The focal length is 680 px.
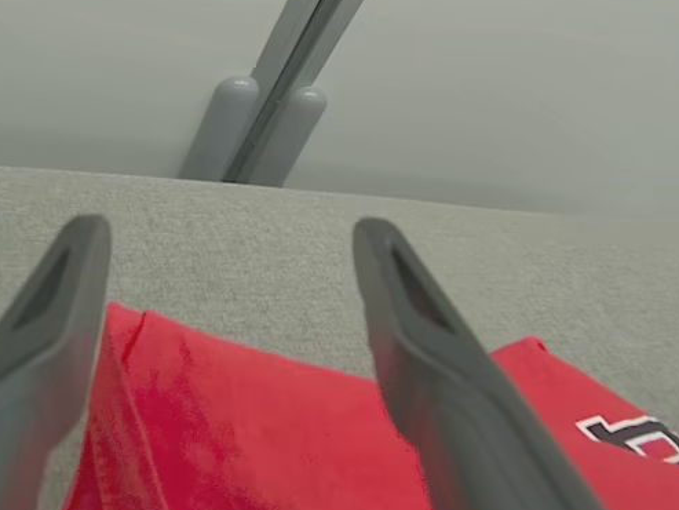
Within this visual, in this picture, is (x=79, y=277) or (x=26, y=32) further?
(x=26, y=32)

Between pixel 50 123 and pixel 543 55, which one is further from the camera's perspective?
pixel 543 55

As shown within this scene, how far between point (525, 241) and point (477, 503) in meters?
0.338

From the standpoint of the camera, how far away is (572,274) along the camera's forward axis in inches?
15.32

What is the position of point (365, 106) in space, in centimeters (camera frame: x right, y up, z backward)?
(2.5, 14.3, -65.4)

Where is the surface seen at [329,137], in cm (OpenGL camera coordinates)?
(-1.0, 11.7, -67.3)

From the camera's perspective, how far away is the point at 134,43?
51.4 centimetres

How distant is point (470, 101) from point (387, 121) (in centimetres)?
8.6

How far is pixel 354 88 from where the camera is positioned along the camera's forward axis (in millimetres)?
628

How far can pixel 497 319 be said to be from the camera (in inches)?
13.13

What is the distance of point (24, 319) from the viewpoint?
8.1 centimetres

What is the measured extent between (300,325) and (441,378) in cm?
20.0

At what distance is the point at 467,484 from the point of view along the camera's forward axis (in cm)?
7.3

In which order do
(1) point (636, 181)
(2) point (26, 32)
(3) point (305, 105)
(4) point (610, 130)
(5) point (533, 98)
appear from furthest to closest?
(1) point (636, 181)
(4) point (610, 130)
(5) point (533, 98)
(3) point (305, 105)
(2) point (26, 32)

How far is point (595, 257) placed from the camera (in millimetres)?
414

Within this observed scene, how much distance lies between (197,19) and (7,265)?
33.6 cm

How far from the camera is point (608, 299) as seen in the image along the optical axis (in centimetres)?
38.7

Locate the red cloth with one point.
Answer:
(258, 485)
